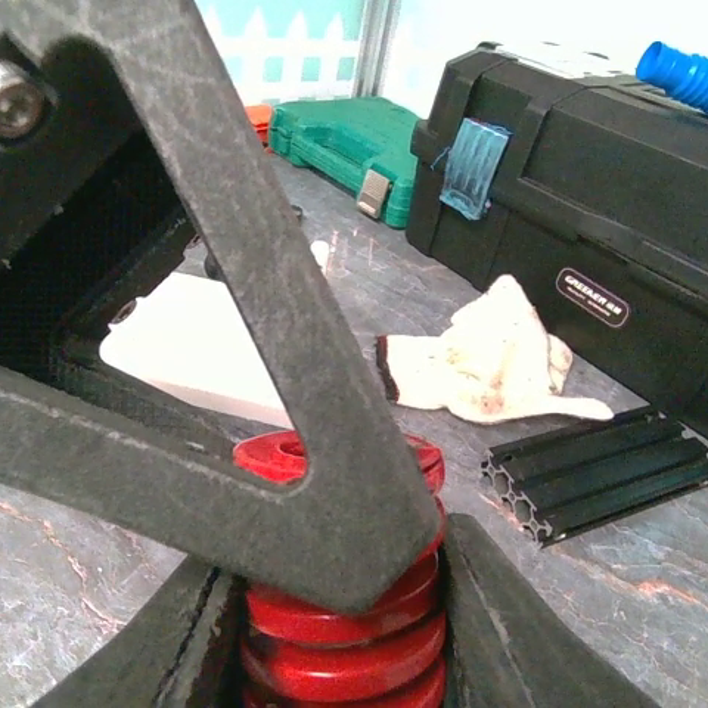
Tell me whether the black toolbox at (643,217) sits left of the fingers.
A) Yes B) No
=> B
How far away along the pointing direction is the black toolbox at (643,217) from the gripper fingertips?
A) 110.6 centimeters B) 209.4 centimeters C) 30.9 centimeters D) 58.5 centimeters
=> C
